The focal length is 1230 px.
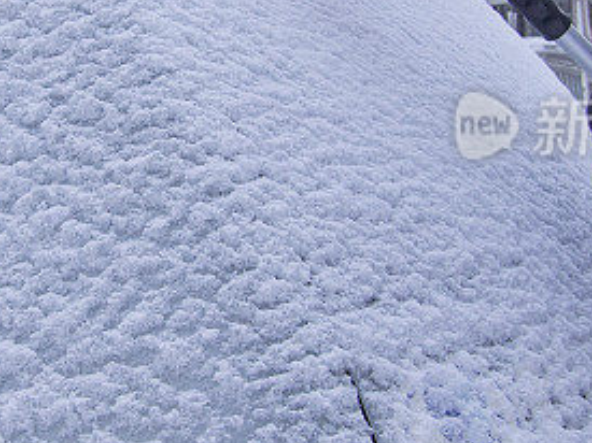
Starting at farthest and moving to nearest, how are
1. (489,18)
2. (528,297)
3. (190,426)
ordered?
1. (489,18)
2. (528,297)
3. (190,426)

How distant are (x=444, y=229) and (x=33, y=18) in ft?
1.41

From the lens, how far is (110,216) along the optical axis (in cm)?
103

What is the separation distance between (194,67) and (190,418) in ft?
1.03

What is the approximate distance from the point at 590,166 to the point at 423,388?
85cm

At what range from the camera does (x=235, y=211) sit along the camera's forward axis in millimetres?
1029

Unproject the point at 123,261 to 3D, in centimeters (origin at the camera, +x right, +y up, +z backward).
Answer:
(-14, -3, -102)

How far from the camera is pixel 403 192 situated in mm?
1190

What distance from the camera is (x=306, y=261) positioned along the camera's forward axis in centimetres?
103

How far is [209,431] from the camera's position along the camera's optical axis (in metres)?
0.98

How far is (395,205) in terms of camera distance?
1.16 meters

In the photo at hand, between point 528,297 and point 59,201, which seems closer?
point 59,201

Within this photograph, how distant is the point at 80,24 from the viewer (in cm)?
110

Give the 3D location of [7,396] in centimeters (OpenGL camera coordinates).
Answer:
(-23, -14, -99)

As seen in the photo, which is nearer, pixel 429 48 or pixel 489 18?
pixel 429 48

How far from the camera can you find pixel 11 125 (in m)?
1.07

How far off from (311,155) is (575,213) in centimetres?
54

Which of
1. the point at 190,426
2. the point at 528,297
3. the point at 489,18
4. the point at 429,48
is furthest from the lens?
the point at 489,18

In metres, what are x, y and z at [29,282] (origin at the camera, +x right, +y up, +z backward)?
(-0.22, -0.05, -1.02)

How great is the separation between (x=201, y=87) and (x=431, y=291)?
27cm

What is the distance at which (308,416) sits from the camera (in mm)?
981

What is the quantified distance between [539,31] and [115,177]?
37.6 inches

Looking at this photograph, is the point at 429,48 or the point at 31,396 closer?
the point at 31,396
